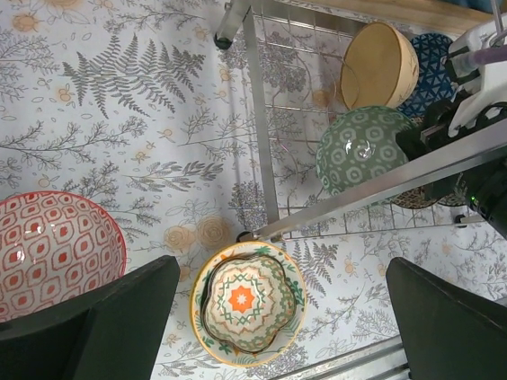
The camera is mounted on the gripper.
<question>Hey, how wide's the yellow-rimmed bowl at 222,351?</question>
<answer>12.2 cm.</answer>
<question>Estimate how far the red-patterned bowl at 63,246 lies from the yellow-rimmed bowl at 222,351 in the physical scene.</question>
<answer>18.4 cm.</answer>
